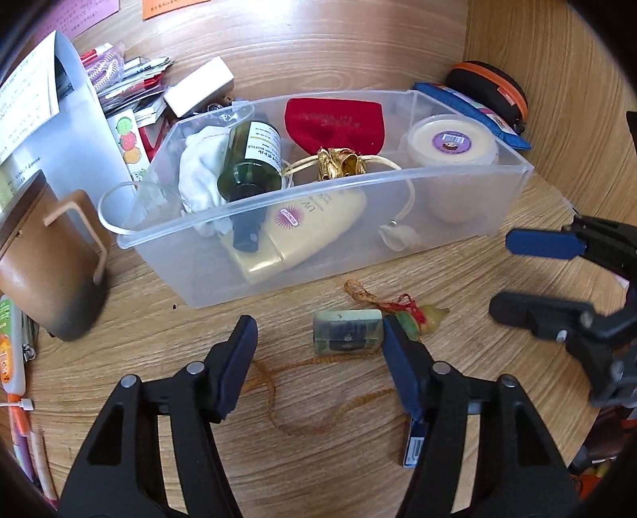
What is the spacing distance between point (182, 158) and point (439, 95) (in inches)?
14.73

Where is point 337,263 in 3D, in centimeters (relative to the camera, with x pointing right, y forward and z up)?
(1.1, 14.7, -0.3)

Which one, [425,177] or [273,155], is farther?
[273,155]

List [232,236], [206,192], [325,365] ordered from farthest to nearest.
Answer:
1. [206,192]
2. [325,365]
3. [232,236]

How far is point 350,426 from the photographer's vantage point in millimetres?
102

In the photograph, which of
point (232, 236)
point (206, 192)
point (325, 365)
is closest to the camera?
point (232, 236)

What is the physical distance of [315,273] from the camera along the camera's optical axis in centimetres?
14.9

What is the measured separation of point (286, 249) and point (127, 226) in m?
0.080

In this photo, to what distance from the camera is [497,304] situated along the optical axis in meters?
0.089

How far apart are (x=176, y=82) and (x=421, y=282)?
34.8cm

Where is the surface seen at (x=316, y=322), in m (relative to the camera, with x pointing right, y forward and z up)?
(-0.001, 0.114, -0.031)

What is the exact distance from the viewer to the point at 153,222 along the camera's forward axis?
0.360ft

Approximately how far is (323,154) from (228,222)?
0.299 ft

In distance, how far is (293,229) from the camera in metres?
0.111

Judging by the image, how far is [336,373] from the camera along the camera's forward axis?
120 millimetres

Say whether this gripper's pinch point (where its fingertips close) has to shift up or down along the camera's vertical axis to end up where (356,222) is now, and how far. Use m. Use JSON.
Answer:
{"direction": "up", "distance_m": 0.052}

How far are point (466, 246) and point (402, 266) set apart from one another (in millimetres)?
65

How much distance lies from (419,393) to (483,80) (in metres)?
0.430

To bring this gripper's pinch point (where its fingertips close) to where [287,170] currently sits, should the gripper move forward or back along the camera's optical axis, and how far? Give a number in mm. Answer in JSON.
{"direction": "forward", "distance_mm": 35}

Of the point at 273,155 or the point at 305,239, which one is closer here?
the point at 305,239

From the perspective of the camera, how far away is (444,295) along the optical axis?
0.484ft

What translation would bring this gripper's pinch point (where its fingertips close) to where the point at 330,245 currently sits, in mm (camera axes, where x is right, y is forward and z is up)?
(7, 0, 41)

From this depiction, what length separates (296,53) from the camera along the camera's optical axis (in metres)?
0.243

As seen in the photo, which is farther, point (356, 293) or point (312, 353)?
point (356, 293)

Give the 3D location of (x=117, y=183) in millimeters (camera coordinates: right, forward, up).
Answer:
(-192, 166, 71)

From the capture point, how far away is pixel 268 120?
20.3 cm

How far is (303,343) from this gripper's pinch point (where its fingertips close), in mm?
15
